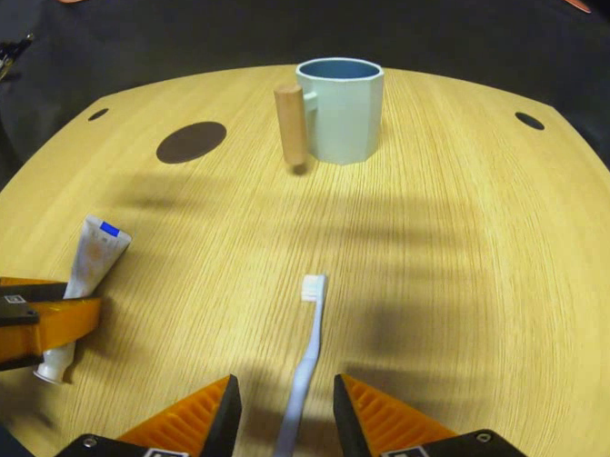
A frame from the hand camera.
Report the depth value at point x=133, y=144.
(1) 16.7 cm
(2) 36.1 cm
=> (2) 36.1 cm
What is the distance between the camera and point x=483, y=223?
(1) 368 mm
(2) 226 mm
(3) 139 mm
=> (2) 226 mm
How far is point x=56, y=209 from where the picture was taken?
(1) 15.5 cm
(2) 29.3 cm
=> (2) 29.3 cm
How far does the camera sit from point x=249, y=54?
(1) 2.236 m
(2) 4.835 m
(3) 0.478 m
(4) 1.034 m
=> (3) 0.478 m
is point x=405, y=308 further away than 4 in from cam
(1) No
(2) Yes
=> (2) Yes
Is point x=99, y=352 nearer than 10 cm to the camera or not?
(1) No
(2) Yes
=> (1) No
